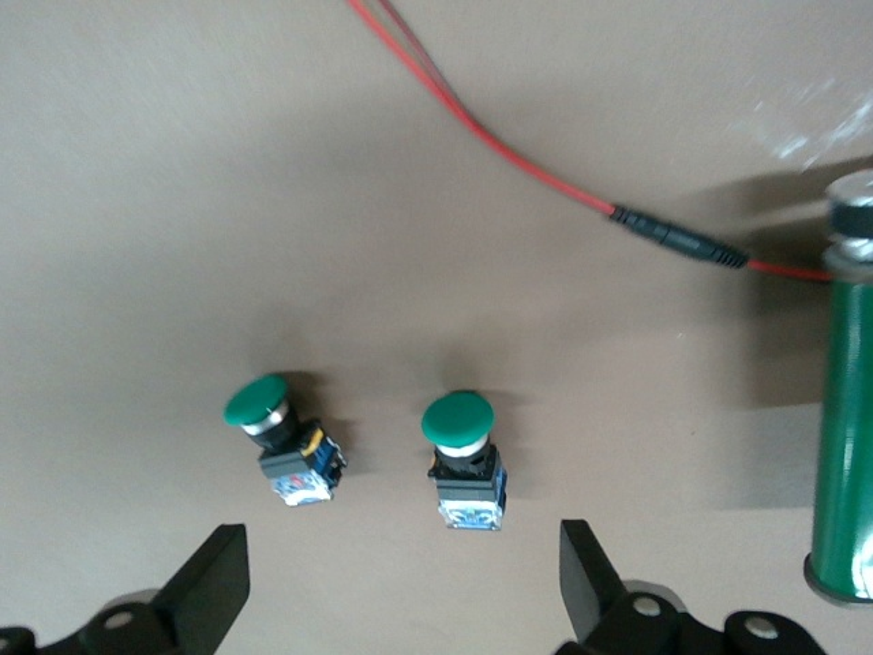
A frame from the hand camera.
Estimate how far from the lens the green-capped button at pixel [456, 419] is. (in mm) Tell me briefly. Its depth is about 274 millimeters.
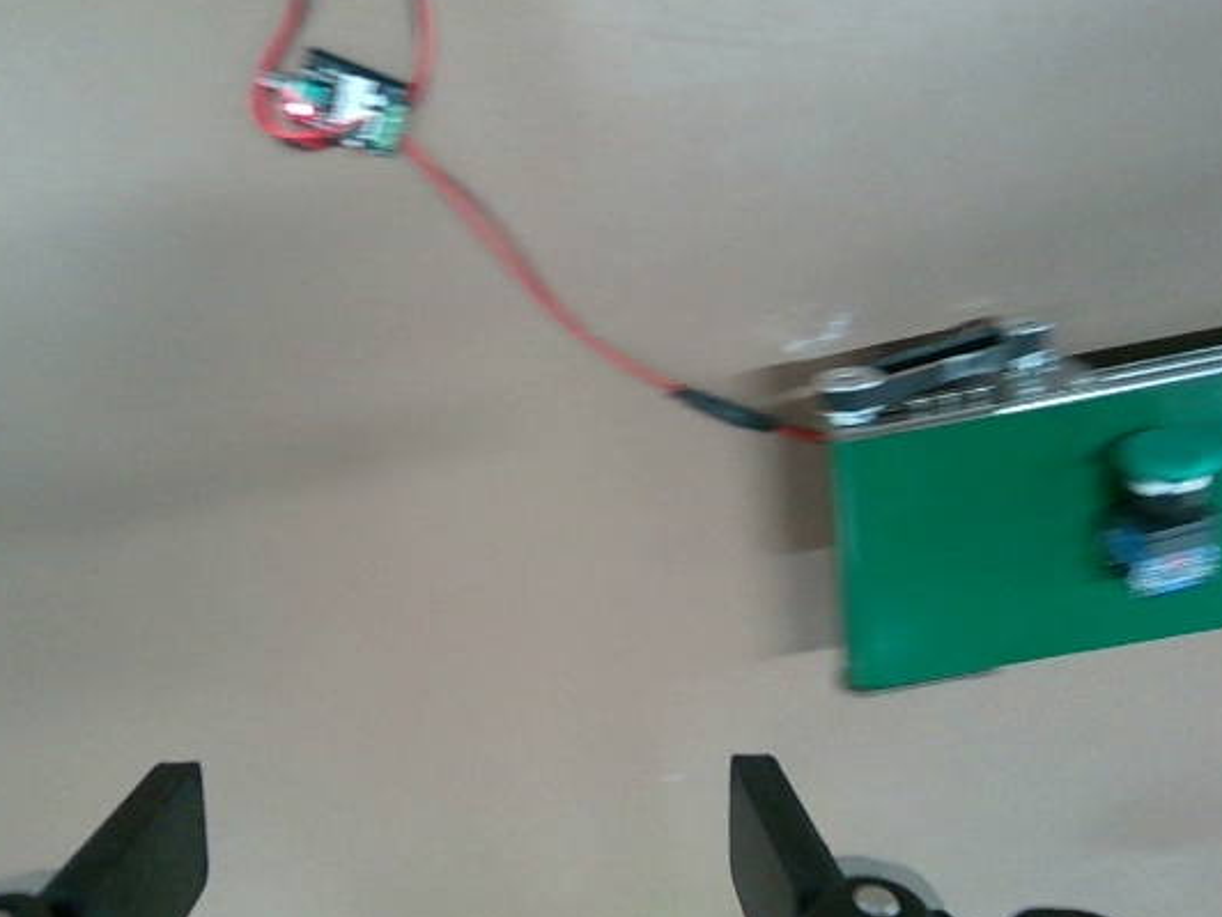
Estimate how far from the lens the green button is. (in mm) Tell me briefly. Its depth is about 426 millimeters.
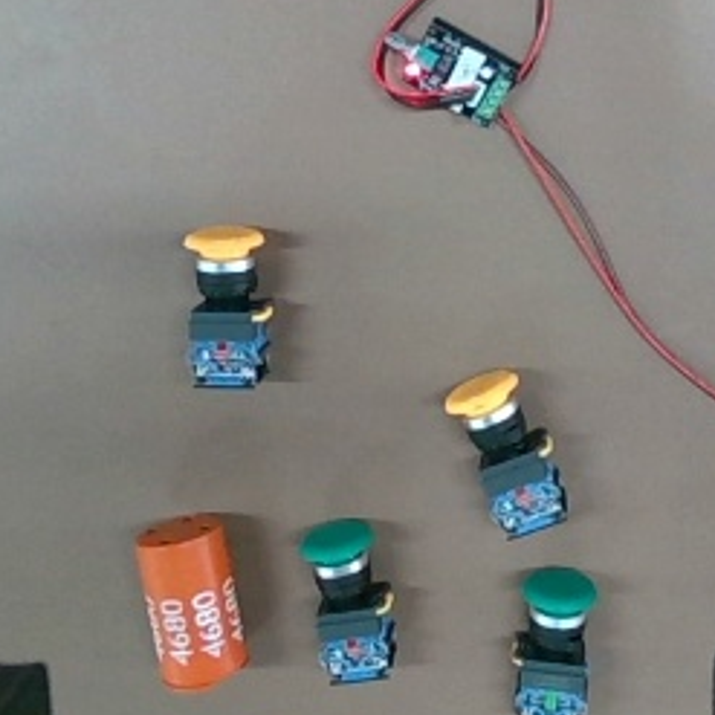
Estimate how far from the lens the orange cylinder is. (in mm) Tell me briefly. Its depth is about 566 millimeters.
